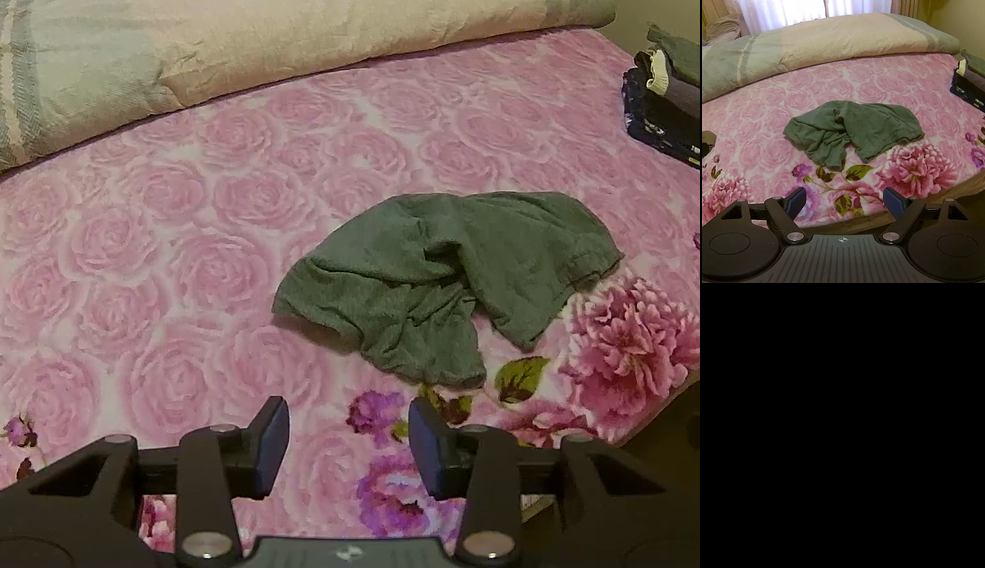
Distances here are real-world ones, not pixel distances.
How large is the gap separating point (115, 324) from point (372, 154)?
43.0 centimetres

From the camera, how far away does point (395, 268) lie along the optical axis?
0.52 meters

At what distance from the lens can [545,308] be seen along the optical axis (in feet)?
1.78

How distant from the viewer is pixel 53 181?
2.074 ft

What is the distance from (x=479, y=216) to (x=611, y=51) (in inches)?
33.03

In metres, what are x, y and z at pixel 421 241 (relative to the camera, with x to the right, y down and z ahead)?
(0.079, -0.048, 0.537)

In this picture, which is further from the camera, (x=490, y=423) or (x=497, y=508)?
(x=490, y=423)

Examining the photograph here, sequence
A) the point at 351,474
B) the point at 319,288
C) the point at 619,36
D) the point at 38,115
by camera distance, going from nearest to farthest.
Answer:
the point at 351,474 → the point at 319,288 → the point at 38,115 → the point at 619,36

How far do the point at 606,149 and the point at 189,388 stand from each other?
775 mm

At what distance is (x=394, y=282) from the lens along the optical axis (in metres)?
0.52

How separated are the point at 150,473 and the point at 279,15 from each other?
85.2 centimetres

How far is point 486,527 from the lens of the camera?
66 mm

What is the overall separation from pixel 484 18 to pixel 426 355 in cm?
77.3

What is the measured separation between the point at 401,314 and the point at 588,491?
432mm

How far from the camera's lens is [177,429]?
1.456ft

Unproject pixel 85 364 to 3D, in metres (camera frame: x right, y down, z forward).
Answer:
(-0.293, 0.086, 0.476)

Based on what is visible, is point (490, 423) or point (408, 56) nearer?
point (490, 423)

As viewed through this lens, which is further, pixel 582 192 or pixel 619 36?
pixel 619 36

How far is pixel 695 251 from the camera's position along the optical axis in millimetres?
639

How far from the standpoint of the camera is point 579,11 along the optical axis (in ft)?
3.27

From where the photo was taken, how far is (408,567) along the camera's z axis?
5.8 cm

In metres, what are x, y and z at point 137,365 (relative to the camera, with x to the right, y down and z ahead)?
(-0.228, 0.086, 0.482)

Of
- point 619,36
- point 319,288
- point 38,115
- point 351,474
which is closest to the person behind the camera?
point 351,474
